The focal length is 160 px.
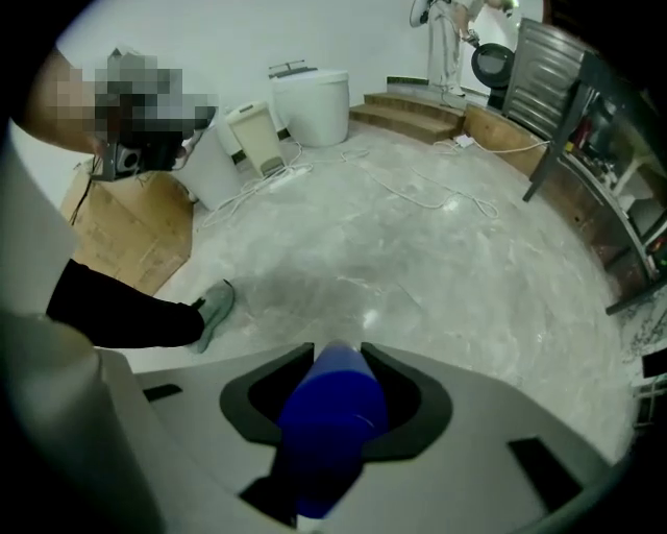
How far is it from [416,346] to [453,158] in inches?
41.38

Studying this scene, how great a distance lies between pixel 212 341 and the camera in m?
0.42

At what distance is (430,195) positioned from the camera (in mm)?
571

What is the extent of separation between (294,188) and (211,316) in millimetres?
644

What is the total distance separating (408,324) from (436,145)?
1.14 m

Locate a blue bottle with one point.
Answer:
[330, 416]

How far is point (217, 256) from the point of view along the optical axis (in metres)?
0.59

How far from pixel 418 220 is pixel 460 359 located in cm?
45.7

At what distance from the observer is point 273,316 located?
17.14 inches

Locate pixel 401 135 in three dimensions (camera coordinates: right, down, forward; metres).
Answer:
(0.477, -0.939, 0.887)

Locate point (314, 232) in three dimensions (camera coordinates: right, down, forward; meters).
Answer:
(-0.076, -0.124, 0.560)

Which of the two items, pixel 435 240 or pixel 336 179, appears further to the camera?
pixel 336 179

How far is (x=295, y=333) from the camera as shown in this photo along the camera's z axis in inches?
15.92

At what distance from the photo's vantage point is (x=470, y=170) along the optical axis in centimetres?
63.4

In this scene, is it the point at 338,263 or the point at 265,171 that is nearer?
the point at 338,263

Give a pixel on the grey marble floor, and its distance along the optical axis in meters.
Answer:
[416,262], 0.450 meters

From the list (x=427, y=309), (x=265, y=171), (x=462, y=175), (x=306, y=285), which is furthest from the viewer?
(x=265, y=171)

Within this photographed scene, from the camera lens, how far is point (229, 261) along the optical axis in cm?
56.0

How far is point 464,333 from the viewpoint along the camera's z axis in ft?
1.09
